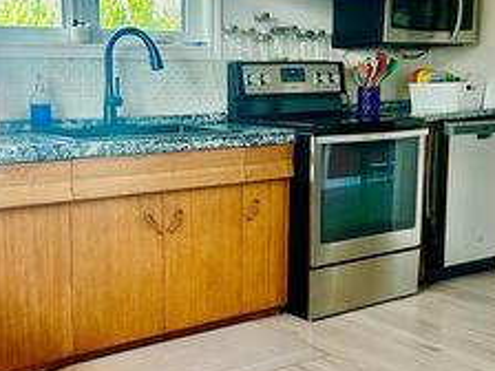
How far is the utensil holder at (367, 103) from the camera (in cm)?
406.2
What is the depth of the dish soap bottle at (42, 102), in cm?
321.9
